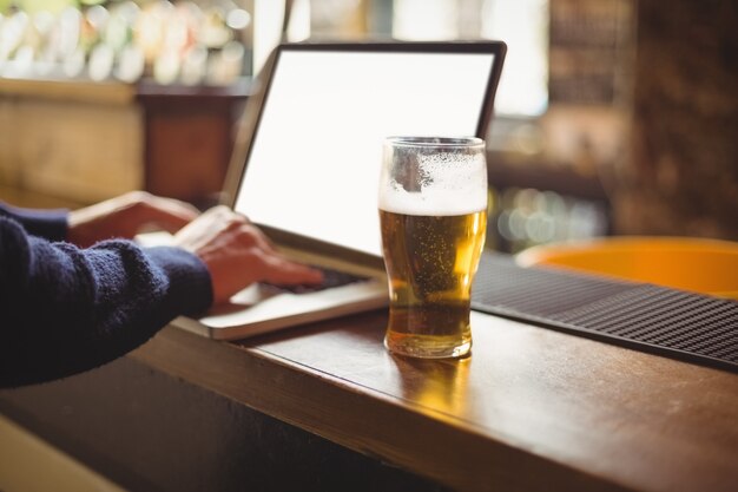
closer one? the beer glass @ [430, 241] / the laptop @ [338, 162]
beer glass
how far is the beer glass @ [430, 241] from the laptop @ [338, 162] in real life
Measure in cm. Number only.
24.6
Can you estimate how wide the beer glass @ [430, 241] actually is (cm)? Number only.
6.8
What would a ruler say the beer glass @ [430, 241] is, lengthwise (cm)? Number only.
14.8
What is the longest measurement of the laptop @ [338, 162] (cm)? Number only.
29.9
